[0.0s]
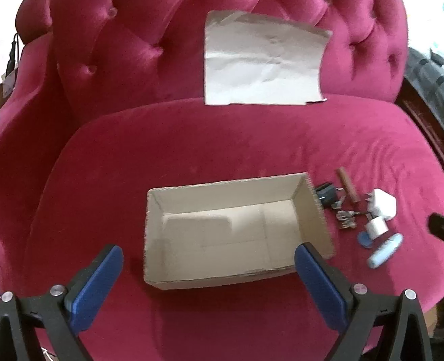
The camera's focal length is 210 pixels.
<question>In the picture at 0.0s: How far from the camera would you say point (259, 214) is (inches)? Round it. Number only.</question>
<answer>12</answer>
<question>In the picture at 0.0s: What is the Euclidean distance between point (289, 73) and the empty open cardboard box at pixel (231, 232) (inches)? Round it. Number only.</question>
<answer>17</answer>
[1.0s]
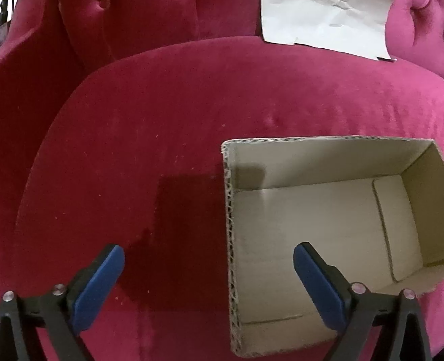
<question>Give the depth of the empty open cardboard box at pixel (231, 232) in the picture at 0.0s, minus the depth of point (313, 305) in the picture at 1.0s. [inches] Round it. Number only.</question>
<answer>6</answer>
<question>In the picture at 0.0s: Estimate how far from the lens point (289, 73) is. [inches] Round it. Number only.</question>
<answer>18</answer>
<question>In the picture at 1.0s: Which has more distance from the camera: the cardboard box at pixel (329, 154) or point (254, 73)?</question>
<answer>point (254, 73)</answer>
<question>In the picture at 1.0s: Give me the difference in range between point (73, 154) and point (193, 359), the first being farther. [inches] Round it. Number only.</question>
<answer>4</answer>
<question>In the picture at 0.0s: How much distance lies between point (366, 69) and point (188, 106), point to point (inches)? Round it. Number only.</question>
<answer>22</answer>
